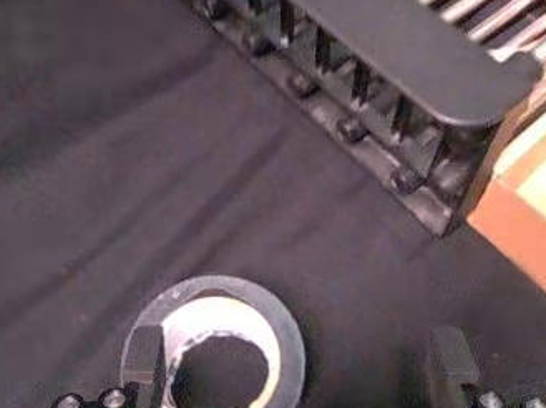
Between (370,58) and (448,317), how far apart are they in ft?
0.348

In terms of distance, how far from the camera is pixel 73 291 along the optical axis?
256 millimetres

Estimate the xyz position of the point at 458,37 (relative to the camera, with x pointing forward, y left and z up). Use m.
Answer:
(0.198, -0.057, 0.051)

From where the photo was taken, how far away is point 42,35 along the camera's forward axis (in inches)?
12.72

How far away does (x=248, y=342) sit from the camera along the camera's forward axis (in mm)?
244

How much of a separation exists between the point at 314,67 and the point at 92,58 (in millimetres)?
112

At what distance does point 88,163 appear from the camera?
285mm

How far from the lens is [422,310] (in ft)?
0.813

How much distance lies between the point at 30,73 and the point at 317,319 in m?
0.182

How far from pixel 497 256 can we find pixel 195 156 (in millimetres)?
131

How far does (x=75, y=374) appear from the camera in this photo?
9.46 inches

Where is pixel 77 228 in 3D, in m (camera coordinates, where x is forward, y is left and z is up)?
(0.269, 0.080, -0.010)

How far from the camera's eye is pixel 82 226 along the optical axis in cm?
26.9

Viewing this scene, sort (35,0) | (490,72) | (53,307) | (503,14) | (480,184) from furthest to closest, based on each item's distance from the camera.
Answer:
(35,0)
(503,14)
(53,307)
(480,184)
(490,72)

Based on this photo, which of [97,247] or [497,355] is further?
[97,247]

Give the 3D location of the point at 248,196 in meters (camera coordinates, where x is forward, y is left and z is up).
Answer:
(0.274, 0.010, 0.003)

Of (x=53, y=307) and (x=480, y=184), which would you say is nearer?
(x=480, y=184)

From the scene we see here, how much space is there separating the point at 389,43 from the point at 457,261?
9.9 cm

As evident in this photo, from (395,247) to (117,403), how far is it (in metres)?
0.136

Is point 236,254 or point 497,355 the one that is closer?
point 497,355

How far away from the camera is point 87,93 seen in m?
0.304

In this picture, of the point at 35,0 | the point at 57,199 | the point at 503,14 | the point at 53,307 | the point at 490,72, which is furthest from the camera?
the point at 35,0

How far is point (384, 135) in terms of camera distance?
0.263 meters
